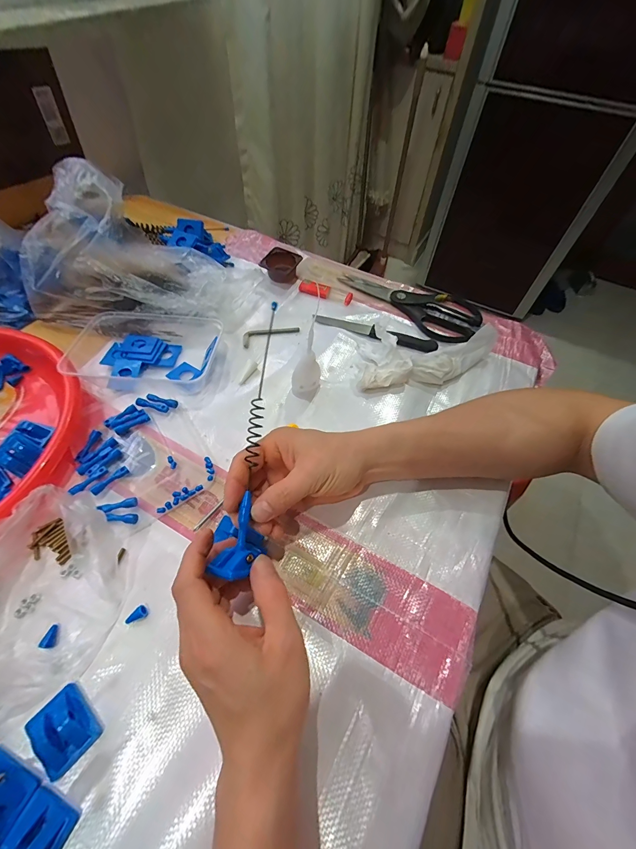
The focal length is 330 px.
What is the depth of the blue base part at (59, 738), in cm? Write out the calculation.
Edges: (35, 757), (90, 704)
Actual size ≈ 5.4 cm
Apparent size = √((90 - 35)² + (757 - 704)²) = 76 px
Depth = focal length · actual size / apparent size = 330 · 5.4 / 76 = 23.4 cm
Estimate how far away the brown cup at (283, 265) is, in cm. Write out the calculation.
Edges: (259, 263), (297, 274)
Actual size ≈ 6.3 cm
Apparent size = √((297 - 259)² + (274 - 263)²) = 40 px
Depth = focal length · actual size / apparent size = 330 · 6.3 / 40 = 52.0 cm
